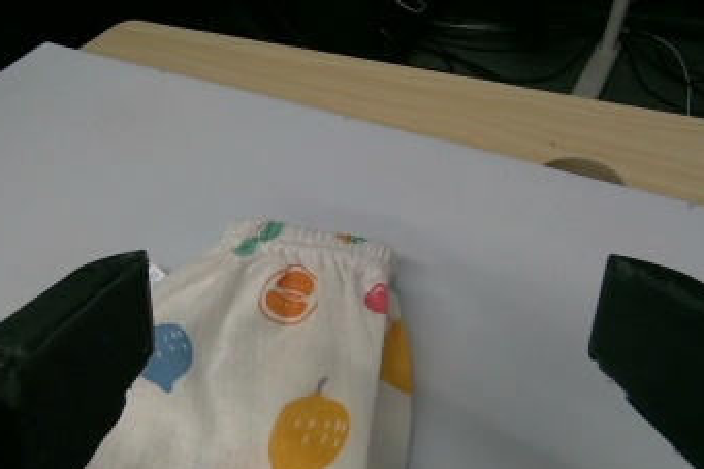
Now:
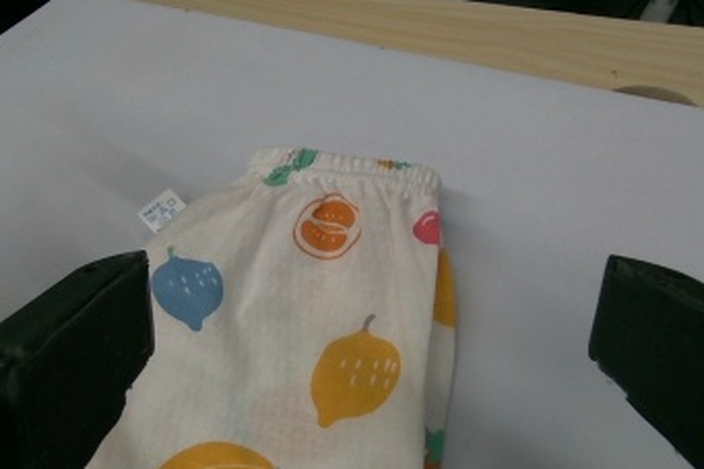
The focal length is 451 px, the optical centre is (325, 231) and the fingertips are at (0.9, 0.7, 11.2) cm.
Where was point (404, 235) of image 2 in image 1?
[356, 304]
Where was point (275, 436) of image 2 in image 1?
out of view
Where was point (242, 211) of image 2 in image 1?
[213, 280]
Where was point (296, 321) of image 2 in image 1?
[259, 382]
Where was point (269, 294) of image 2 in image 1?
[236, 357]
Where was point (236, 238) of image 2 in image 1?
[207, 305]
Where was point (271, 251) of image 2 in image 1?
[238, 316]
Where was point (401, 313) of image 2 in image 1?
[351, 376]
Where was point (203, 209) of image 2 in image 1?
[179, 279]
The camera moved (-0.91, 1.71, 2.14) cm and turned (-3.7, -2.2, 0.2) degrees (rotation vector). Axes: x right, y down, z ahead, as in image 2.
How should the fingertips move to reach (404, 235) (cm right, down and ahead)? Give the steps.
Same point in image 1: (356, 304)
Lens distortion: small
With the camera's turn undone = (356, 304) rotated by (3.7, 2.2, -0.2) degrees = (373, 274)
Disparity in y = 274 − 235 = 39 px
Pixels from centre = 274 − 231 = 43 px
Depth = (focal length × move down − pixels from centre × move ahead) ÷ disparity = (451 × 1.71 − 43 × 2.14) ÷ 39 = (771.21 − 92.02) ÷ 39 = 679.19 ÷ 39 = 17.4 cm
Right of the camera = (x − centre x) × depth ÷ focal length = (404 − 325) × 17.4 ÷ 451 = 3.0 cm
Down from the camera = (y − centre y) × depth ÷ focal length = (235 − 231) × 17.4 ÷ 451 = 0.2 cm
From the fingertips = (right, down, depth) − fingertips = (3.0, 0.2, 17.4) − (0.9, 0.7, 11.2) = (2.1, -0.5, 6.2) cm
Would closing now pinch that exact spot? no
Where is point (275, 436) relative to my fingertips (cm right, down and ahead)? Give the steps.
Same point in image 1: out of view, so can't triangulate
Estimated depth ≈ 15.7 cm
Right of the camera = (x − centre x) × depth ÷ focal length = (275 − 325) × 15.7 ÷ 451 = -1.7 cm
Down from the camera = (y − centre y) × depth ÷ focal length = (436 − 231) × 15.7 ÷ 451 = 7.1 cm
From the fingertips = (right, down, depth) − fingertips = (-1.7, 7.1, 15.7) − (0.9, 0.7, 11.2) = (-2.6, 6.4, 4.5) cm
Would closing now pinch that exact spot? no
